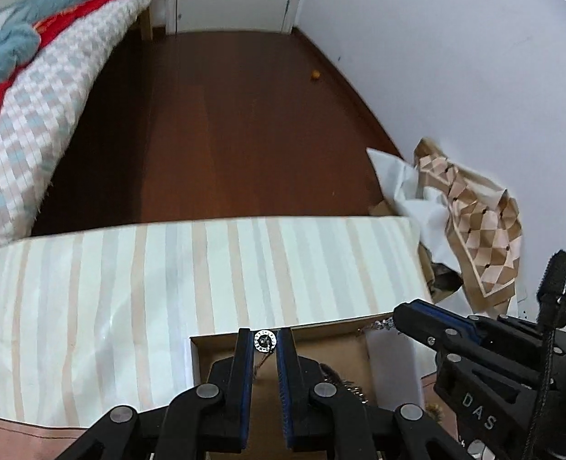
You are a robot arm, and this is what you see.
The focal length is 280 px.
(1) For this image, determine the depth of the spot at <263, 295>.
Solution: Depth: 27.0 cm.
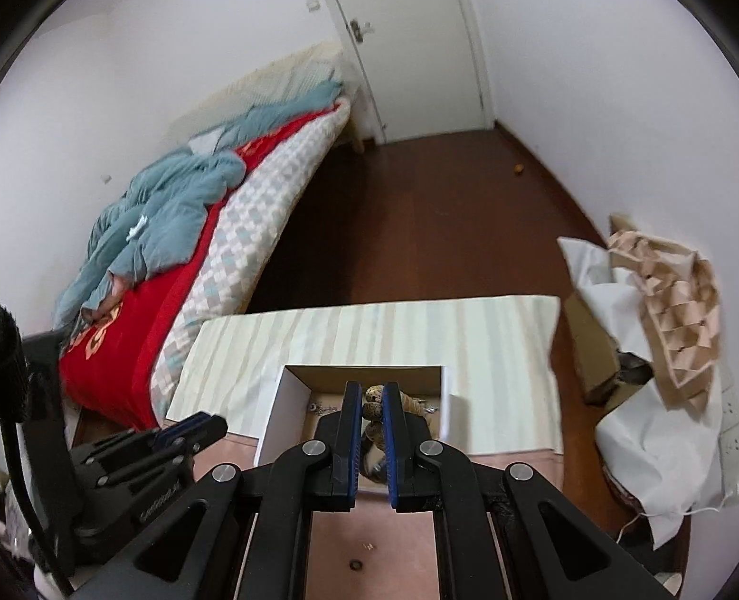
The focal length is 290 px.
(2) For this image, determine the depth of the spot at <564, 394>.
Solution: Depth: 62.9 cm.
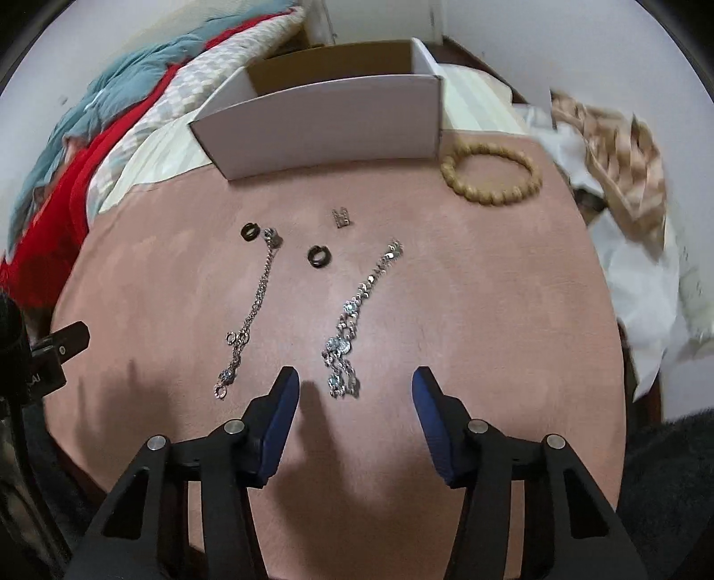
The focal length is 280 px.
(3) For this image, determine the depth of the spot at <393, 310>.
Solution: Depth: 14.1 cm.
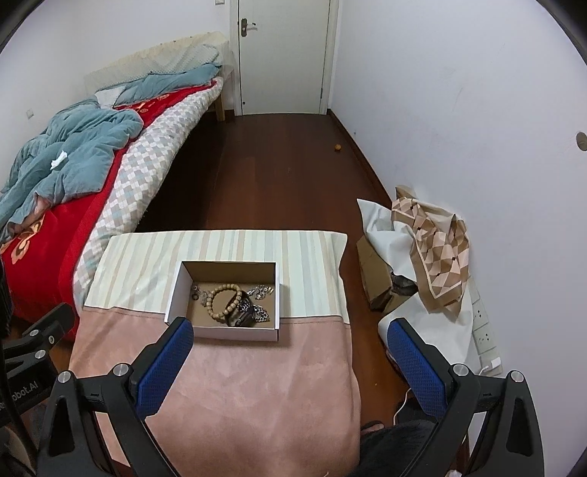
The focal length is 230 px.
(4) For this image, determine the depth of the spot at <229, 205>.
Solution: Depth: 122.4 cm.
